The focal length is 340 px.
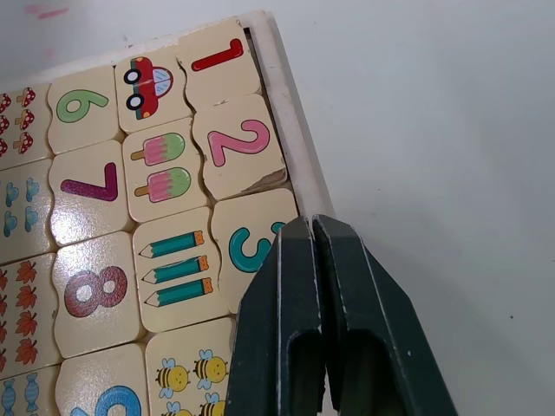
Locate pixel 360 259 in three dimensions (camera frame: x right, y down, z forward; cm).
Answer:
(1.8, 1.2, 7.4)

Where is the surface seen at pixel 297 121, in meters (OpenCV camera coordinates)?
(0.007, -0.030, 0.121)

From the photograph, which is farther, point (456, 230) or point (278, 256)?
point (456, 230)

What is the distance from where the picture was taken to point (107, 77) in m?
0.136

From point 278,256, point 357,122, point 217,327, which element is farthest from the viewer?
point 357,122

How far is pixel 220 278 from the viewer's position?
0.342 feet

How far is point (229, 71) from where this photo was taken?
0.419 ft

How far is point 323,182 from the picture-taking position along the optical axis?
115mm

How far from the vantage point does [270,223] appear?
10.8cm

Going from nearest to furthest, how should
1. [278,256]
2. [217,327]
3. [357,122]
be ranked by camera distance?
[278,256]
[217,327]
[357,122]

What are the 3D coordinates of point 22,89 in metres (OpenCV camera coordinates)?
(-0.109, -0.048, 0.140)

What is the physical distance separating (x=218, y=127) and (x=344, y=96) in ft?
0.155

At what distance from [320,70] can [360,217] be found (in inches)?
2.34

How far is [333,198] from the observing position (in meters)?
0.113

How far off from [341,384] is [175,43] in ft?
0.446

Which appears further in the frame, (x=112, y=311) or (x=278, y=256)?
(x=112, y=311)

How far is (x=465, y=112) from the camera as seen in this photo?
0.389ft

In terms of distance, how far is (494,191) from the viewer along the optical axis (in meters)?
0.109

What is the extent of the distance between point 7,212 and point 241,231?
88 mm

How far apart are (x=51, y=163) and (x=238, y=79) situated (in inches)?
3.03

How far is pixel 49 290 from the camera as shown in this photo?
10.9cm

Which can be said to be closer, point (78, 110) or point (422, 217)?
point (422, 217)

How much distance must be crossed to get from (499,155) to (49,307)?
0.156 m
